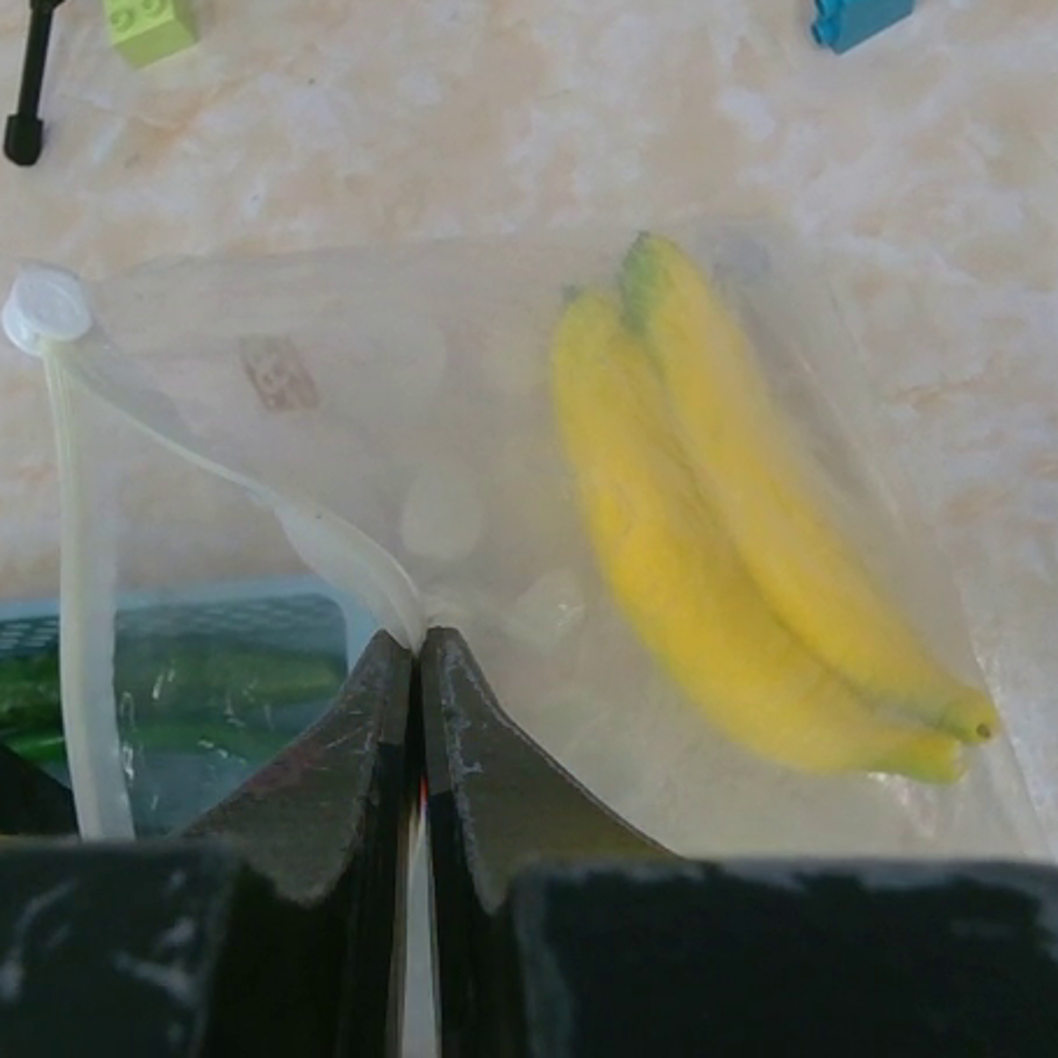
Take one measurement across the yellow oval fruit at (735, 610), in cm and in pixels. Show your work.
Real size ≈ 17.1 cm
Opposite edges: (552, 372), (857, 768)
Apparent size = √((857 − 552)² + (768 − 372)²) = 500 px
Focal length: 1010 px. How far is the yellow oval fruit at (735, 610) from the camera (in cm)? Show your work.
Distance from the camera = focal length × real size / apparent size = 1010 × 17.1 / 500 = 34.5 cm
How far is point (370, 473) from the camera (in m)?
0.392
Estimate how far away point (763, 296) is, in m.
0.357
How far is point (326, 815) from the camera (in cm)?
8.0
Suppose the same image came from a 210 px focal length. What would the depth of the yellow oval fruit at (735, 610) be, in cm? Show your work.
Distance from the camera = focal length × real size / apparent size = 210 × 17.1 / 500 = 7.2 cm
